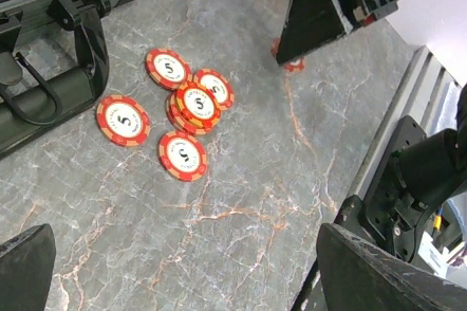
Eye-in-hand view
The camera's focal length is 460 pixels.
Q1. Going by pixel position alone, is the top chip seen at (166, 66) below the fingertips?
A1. No.

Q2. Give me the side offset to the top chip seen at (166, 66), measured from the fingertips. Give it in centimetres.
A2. Estimate: 1.6 cm to the left.

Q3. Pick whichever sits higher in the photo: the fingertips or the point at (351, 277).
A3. In the photo, the fingertips appear higher than the point at (351, 277).

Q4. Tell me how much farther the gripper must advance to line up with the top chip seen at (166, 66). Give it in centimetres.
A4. 21.4 cm or so.

